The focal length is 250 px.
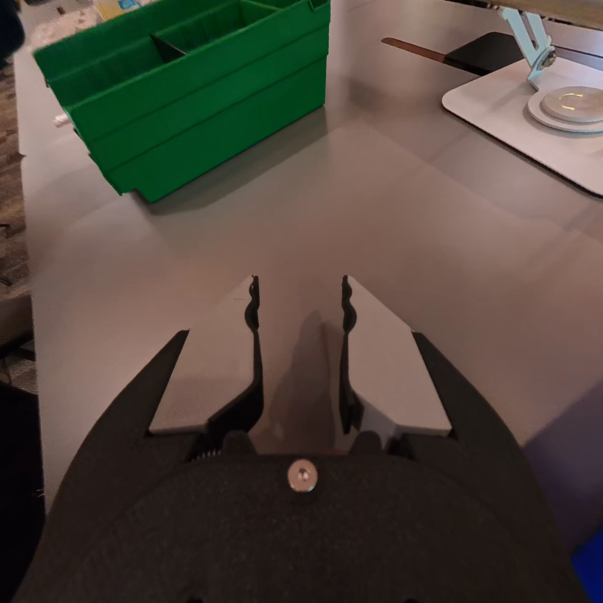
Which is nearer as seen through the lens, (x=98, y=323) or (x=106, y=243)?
(x=98, y=323)

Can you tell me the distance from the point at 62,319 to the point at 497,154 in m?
0.452

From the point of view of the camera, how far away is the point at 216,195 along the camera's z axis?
0.941ft

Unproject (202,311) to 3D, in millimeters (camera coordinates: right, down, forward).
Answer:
(-85, 8, 217)

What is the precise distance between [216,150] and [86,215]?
0.174 m

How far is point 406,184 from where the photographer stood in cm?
25.4

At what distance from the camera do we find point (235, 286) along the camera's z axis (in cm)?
22.5

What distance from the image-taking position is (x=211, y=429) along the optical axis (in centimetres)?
6.2

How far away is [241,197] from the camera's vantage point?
11.00 inches

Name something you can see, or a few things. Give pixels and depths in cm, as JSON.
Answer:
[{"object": "bin", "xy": [202, 130], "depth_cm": 26.9}, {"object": "bare table", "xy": [359, 222], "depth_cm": 23.9}]

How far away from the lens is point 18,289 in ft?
4.406

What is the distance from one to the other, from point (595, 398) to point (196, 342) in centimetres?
22.3

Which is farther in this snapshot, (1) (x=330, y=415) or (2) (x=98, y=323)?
(2) (x=98, y=323)

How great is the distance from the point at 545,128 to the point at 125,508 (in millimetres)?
413

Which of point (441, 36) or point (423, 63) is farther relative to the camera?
point (441, 36)

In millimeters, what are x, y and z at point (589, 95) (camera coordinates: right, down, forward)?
(296, -212, 260)

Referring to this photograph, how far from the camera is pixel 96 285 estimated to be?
247 millimetres

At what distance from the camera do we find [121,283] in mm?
244
